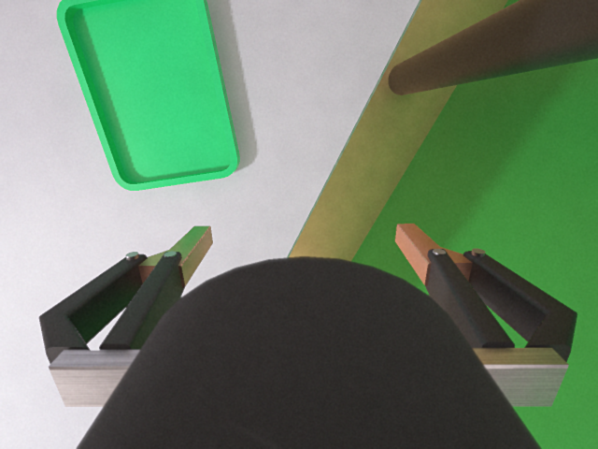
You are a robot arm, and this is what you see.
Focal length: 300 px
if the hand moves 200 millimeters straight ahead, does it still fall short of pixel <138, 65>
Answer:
No
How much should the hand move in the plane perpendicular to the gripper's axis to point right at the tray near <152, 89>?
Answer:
115 millimeters left; 72 millimeters up
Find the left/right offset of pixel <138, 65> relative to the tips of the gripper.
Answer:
122 millimeters left
